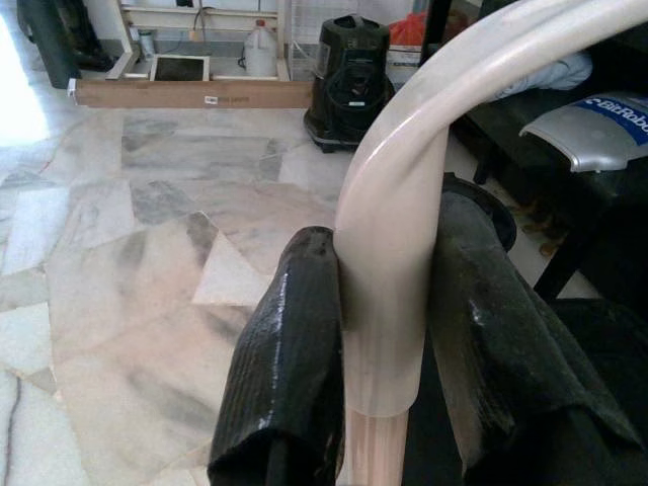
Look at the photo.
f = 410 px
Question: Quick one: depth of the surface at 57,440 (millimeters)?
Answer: 709 millimeters

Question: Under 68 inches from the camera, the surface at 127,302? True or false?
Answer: True

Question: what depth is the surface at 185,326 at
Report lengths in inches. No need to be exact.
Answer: 35 inches

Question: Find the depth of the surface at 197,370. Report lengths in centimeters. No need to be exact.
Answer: 82 centimeters

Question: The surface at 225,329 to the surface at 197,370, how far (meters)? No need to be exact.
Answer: 0.10 meters

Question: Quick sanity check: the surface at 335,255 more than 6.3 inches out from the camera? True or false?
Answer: False

